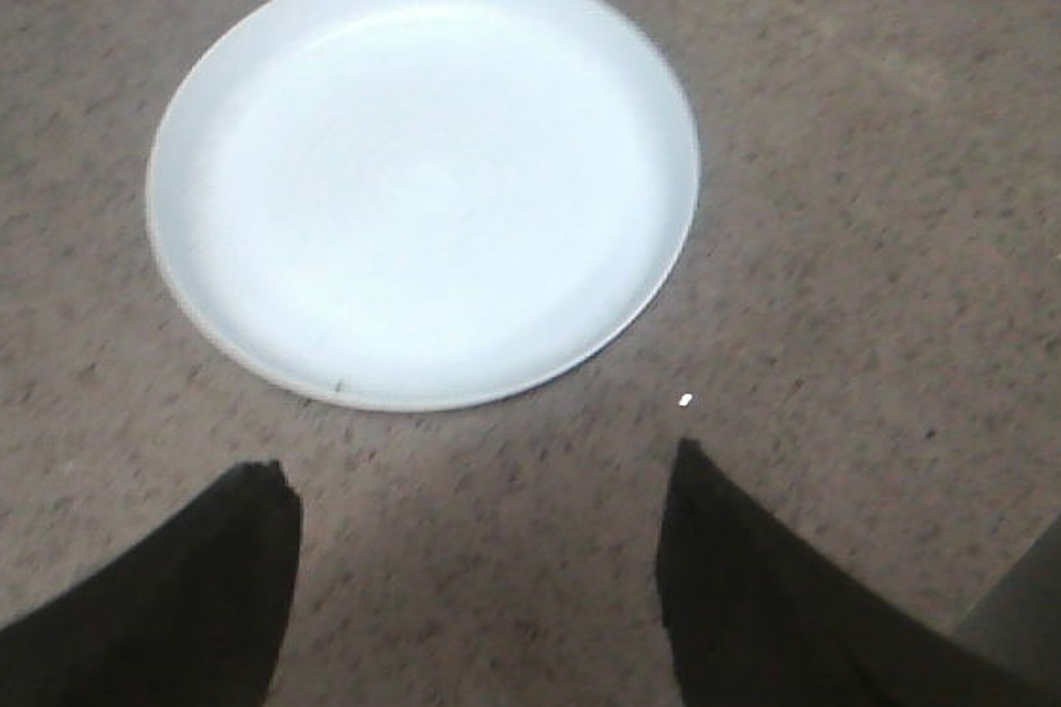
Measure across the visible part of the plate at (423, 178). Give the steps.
True size ≈ 18.1 cm
Edge pixels: (147, 183), (696, 183)
Apparent size = 696 − 147 = 549 px
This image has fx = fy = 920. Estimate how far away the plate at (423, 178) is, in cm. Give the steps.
Distance = focal length × true size ÷ apparent size = 920 × 18.1 ÷ 549 = 30.3 cm
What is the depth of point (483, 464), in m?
0.281
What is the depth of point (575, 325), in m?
0.291
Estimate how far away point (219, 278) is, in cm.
30.5
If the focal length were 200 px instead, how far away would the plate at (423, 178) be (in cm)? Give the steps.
Distance = focal length × true size ÷ apparent size = 200 × 18.1 ÷ 549 = 6.6 cm
